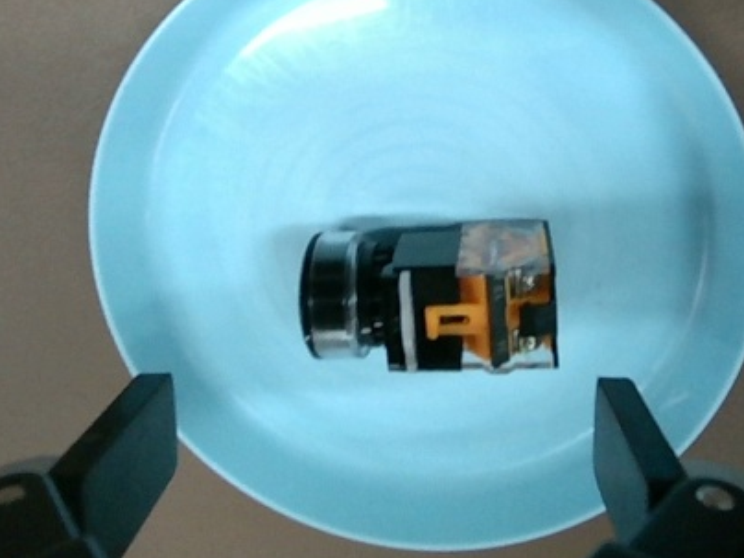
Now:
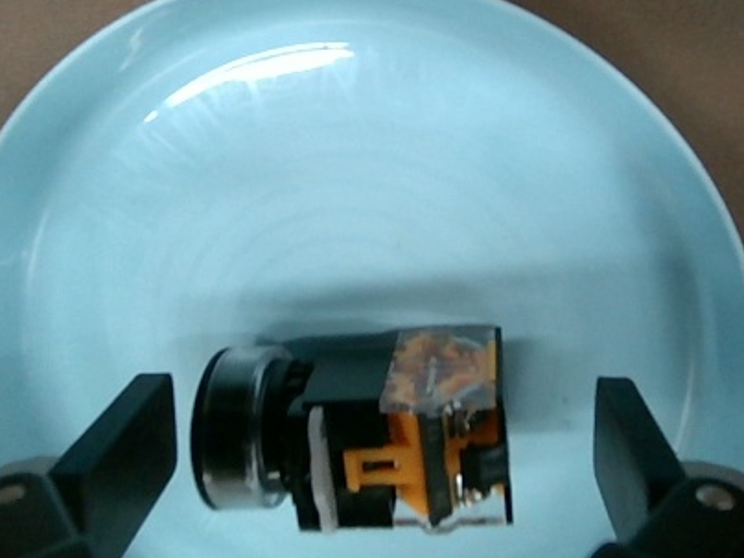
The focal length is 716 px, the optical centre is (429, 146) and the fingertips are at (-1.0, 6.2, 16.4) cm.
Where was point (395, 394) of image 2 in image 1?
[467, 263]
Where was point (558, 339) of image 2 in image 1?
[595, 232]
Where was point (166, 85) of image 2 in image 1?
[272, 13]
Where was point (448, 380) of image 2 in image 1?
[508, 255]
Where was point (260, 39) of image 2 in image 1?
out of view
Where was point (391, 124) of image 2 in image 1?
[462, 49]
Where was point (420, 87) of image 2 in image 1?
[488, 18]
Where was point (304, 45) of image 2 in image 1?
out of view
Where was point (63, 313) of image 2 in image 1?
[179, 205]
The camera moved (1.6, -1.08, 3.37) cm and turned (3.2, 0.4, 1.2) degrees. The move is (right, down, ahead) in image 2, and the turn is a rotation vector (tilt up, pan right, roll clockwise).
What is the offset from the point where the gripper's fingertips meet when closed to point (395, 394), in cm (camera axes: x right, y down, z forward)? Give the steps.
Match in image 1: (467, 263)
Lens distortion: small
Without the rotation = (467, 263) rotated by (-3.2, -0.4, -1.2) degrees = (465, 304)
Disparity in y = 304 - 394 = -90 px
Pixels from centre = 304 - 146 = 158 px
Depth = (focal length * move down - pixels from centre * move ahead) / disparity = (716 * (-1.08) - 158 * 3.37) / (-90) = (-773.28 - 532.46) / (-90) = -1305.74 / (-90) = 14.5 cm
Right of the camera = (x - centre x) * depth / focal length = (395 - 429) * 14.5 / 716 = -0.7 cm
Down from the camera = (y - centre y) * depth / focal length = (394 - 146) * 14.5 / 716 = 5.0 cm
Offset = (right, down, depth) - fingertips = (-0.7, 5.0, 14.5) - (-1.0, 6.2, 16.4) = (0.3, -1.2, -1.9) cm
If I closed now, would that point be between the fingertips? maybe
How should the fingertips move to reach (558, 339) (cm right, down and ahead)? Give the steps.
Match in image 1: (595, 232)
Lens distortion: small
Without the rotation = (595, 232) rotated by (-3.2, -0.4, -1.2) degrees = (593, 269)
Disparity in y = 269 - 339 = -70 px
Pixels from centre = 269 - 146 = 123 px
Depth = (focal length * move down - pixels from centre * move ahead) / disparity = (716 * (-1.08) - 123 * 3.37) / (-70) = (-773.28 - 414.51) / (-70) = -1187.79 / (-70) = 17.0 cm
Right of the camera = (x - centre x) * depth / focal length = (558 - 429) * 17.0 / 716 = 3.1 cm
Down from the camera = (y - centre y) * depth / focal length = (339 - 146) * 17.0 / 716 = 4.6 cm
Offset = (right, down, depth) - fingertips = (3.1, 4.6, 17.0) - (-1.0, 6.2, 16.4) = (4.1, -1.6, 0.6) cm
If I closed now, would that point be between the fingertips? maybe
